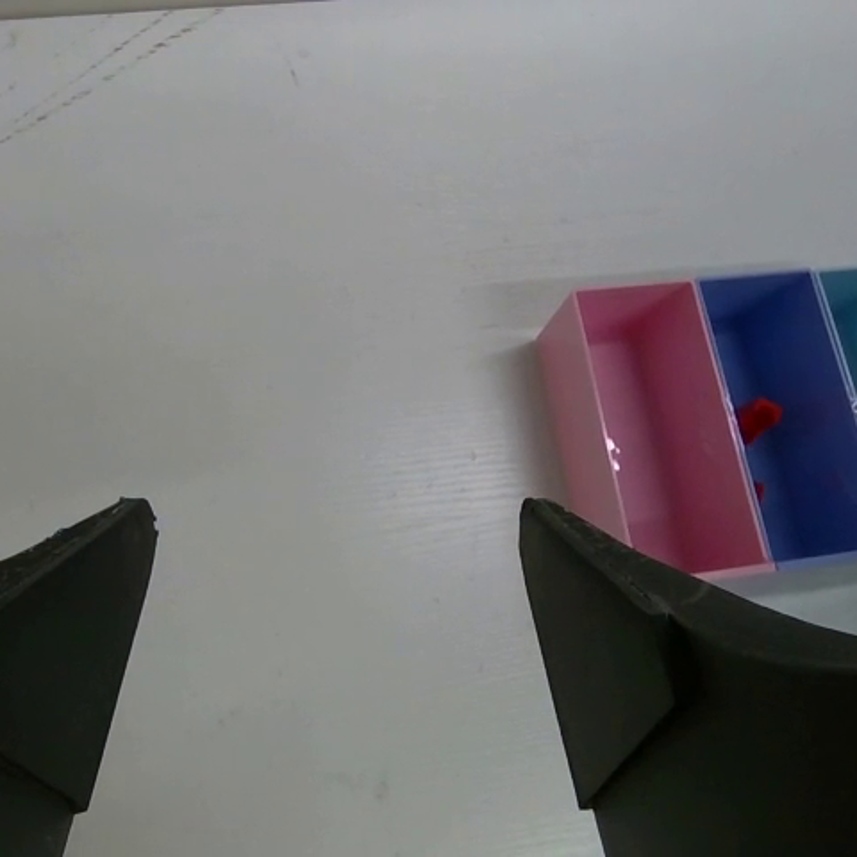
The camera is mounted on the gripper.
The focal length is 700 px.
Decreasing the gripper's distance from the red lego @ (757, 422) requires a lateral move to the right.
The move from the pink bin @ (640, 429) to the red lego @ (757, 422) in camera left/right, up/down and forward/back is 67 millimetres to the right, 4 millimetres up and 16 millimetres back.
